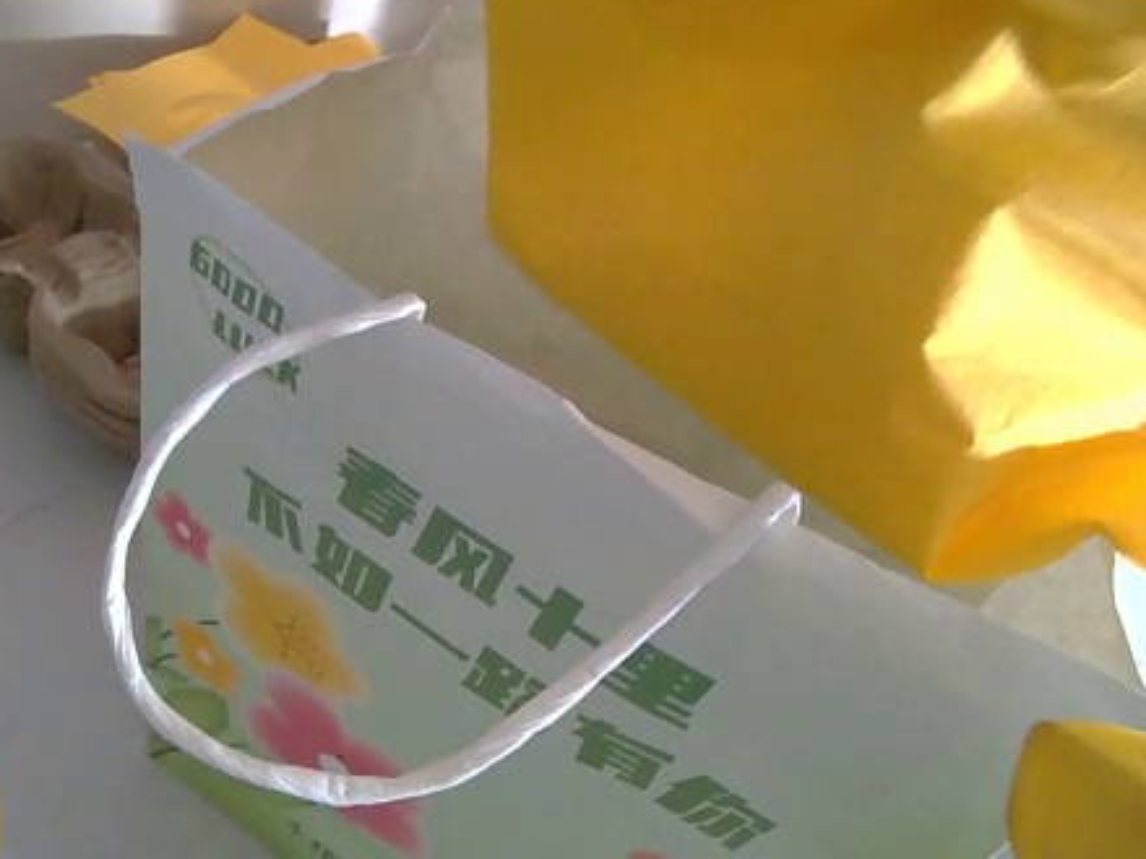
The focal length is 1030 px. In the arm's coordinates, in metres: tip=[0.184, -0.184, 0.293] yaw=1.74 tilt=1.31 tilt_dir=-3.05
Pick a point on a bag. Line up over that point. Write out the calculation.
Bag: at (407, 558)
Where the gripper would land: below the picture
Error right in the picture ≈ 0.003 m
Error up in the picture ≈ 0.094 m
Picture right, in the arm's axes = (cos(yaw), sin(yaw)) = (cos(1.74), sin(1.74)) = (-0.168, 0.986)
Picture up, in the arm's axes = (-sin(yaw), cos(yaw)) = (-0.986, -0.168)
Move = error right · picture right + error up · picture up = 0.003 · (-0.168, 0.986) + 0.094 · (-0.986, -0.168) = (-0.093, -0.013) m
New position = tip + move = (0.184, -0.184) + (-0.093, -0.013) = (0.091, -0.197) m
Length of the move = √((-0.093)² + (-0.013)²) = 0.094 m
Lined up to begin with (within 0.02 m)? 0.094 ≥ 0.02, so no
